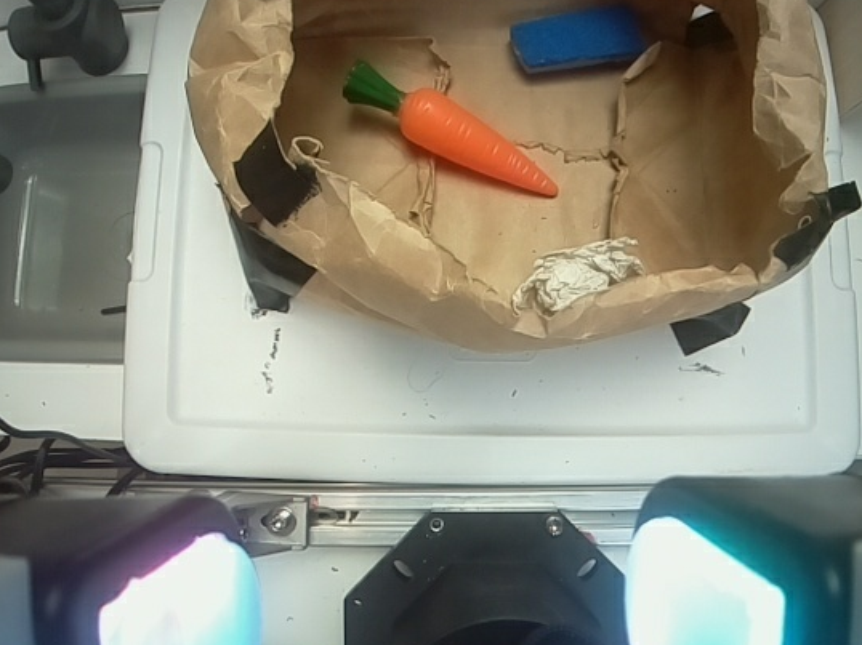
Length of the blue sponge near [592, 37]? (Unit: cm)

7.0 centimetres.

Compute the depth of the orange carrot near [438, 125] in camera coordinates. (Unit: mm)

269 millimetres.

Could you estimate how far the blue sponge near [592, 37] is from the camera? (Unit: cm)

28.4 centimetres.

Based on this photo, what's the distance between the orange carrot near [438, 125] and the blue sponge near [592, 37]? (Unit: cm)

10.5 centimetres.

